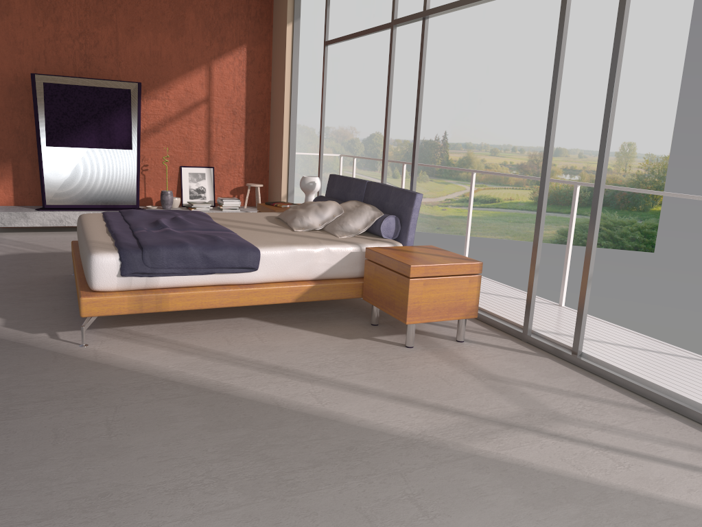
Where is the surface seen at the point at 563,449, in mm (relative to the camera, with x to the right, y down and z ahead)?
(961, 842, 2751)

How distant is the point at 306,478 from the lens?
2.41 m

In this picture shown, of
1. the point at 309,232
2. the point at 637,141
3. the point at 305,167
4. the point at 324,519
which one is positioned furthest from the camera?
the point at 305,167

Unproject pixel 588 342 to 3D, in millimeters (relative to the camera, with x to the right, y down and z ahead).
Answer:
(1588, 525, 4072)

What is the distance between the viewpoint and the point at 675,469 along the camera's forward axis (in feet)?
8.65

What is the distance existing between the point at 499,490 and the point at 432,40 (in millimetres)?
23438

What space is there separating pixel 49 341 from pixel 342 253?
1.99 m

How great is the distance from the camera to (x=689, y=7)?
2137 centimetres

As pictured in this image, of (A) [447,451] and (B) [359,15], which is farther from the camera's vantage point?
(B) [359,15]

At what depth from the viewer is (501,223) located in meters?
24.3

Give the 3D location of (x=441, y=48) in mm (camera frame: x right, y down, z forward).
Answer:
(3515, -8350, 23619)

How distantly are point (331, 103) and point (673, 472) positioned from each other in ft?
78.0

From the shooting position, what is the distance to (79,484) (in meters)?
2.28

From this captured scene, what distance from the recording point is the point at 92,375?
10.8ft

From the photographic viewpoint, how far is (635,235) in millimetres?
23148

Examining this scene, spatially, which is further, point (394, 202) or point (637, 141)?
point (637, 141)

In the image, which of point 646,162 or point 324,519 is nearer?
point 324,519

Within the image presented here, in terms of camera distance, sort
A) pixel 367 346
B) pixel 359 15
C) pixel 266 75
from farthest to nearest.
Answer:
1. pixel 359 15
2. pixel 266 75
3. pixel 367 346

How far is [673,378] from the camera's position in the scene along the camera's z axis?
350 centimetres

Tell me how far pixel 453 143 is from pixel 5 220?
63.7 feet

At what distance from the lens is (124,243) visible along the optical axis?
12.7 feet

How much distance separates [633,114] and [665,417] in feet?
72.5

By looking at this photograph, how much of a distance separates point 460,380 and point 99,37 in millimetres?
6545
